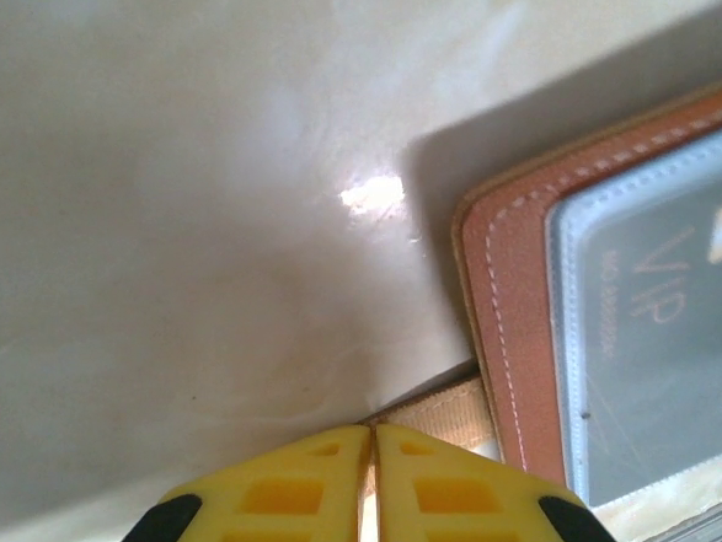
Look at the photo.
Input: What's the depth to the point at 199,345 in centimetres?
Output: 6.9
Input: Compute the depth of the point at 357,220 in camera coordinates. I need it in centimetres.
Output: 6.8
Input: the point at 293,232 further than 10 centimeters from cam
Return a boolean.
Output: False
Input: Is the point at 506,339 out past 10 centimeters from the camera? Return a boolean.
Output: False
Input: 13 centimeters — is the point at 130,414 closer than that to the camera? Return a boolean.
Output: True
